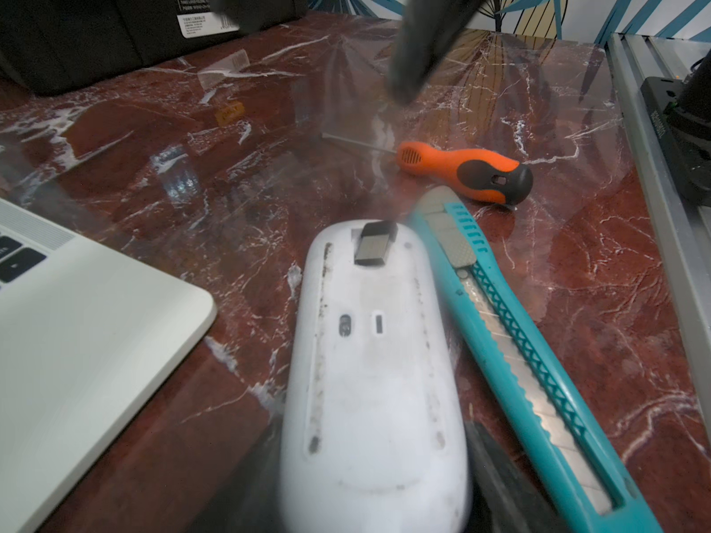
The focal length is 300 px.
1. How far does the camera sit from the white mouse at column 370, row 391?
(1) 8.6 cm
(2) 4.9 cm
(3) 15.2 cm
1
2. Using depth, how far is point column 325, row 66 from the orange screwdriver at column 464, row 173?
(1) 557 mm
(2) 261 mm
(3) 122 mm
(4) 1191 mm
2
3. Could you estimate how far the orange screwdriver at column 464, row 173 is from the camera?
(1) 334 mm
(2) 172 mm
2
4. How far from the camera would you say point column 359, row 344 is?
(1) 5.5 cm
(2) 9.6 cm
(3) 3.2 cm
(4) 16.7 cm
2
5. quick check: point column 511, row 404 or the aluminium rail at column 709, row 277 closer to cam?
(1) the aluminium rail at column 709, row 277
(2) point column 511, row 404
2
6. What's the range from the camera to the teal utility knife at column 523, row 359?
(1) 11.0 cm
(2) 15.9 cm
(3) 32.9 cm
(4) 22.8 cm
1
